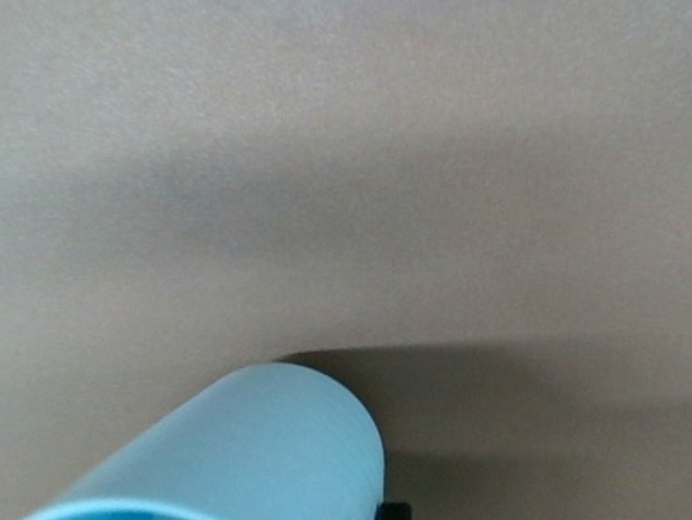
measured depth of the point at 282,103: 18.4cm
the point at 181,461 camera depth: 12.6cm
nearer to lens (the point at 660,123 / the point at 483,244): the point at 660,123
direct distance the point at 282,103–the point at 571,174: 8.0cm
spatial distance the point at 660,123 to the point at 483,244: 5.3cm
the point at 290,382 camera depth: 17.4cm
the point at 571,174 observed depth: 16.3cm
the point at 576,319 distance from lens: 17.3cm
